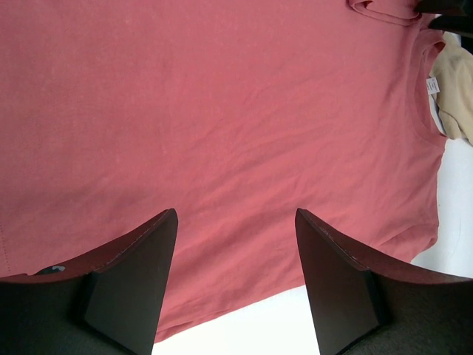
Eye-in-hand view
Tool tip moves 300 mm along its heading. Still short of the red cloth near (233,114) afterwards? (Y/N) N.
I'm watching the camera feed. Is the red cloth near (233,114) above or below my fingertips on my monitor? Above.
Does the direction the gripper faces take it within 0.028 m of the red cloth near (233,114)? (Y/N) N.
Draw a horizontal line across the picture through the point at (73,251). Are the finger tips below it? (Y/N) N.
